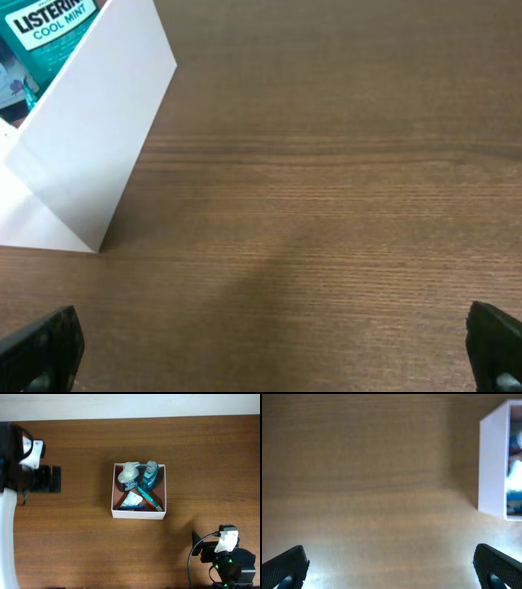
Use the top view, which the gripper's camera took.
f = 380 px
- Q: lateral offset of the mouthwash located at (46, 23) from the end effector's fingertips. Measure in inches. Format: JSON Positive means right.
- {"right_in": -5.8}
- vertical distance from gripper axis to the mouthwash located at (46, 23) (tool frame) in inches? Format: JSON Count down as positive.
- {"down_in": -2.6}
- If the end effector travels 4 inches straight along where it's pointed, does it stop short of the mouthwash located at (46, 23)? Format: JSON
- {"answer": true}
